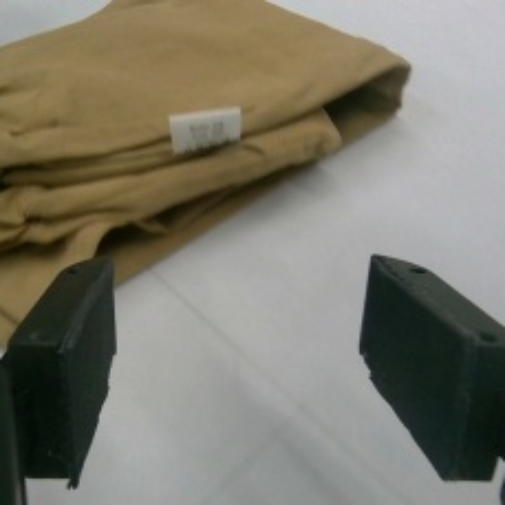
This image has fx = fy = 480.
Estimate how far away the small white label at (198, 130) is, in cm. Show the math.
True size ~ 2.8 cm
Opposite edges: (170, 135), (240, 125)
Size in pixels = sqrt((240 - 170)**2 + (135 - 125)**2) = 71 px
Depth = focal length * true size / size in pixels = 480 * 2.8 / 71 = 18.9 cm
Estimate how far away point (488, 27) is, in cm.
28.0
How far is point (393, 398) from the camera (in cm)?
8.9
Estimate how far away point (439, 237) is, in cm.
18.8
